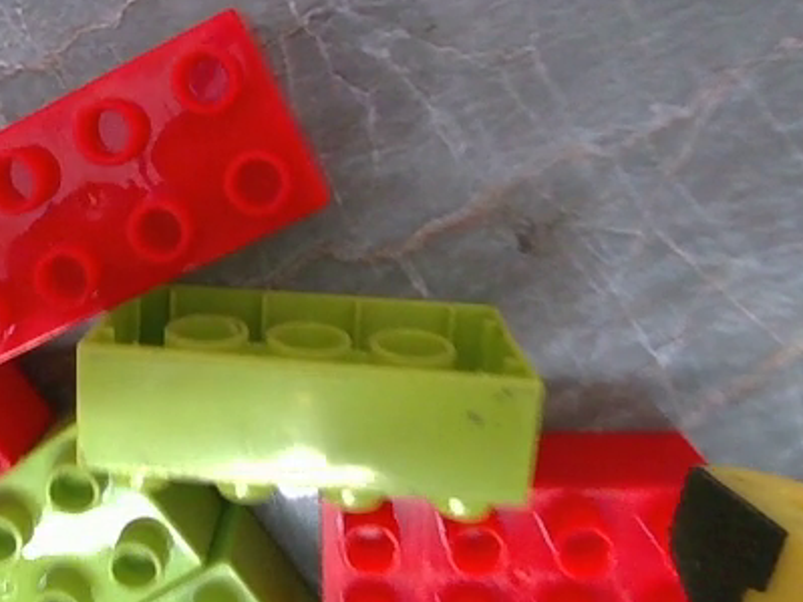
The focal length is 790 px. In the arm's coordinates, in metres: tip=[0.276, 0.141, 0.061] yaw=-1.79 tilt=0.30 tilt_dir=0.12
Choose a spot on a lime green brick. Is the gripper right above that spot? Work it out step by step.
Lime green brick: at (308, 395)
Going straight down, the gripper lands at: (300, 441)
Gap right in the picture ≈ 0.002 m
Gap up in the picture ≈ 0.007 m
Picture right, in the arm's axes = (cos(yaw), sin(yaw)) = (cos(-1.79), sin(-1.79)) = (-0.217, -0.976)
Picture up, in the arm's axes = (-sin(yaw), cos(yaw)) = (0.976, -0.217)
Move = gap right × picture right + gap up × picture up = 0.002 × (-0.217, -0.976) + 0.007 × (0.976, -0.217) = (0.006, -0.003) m
New position = tip + move = (0.276, 0.141) + (0.006, -0.003) = (0.282, 0.138) m
Length of the move = √(0.006² + (-0.003)²) = 0.007 m
Lined up (within 0.02 m)? 0.007 < 0.02, so yes
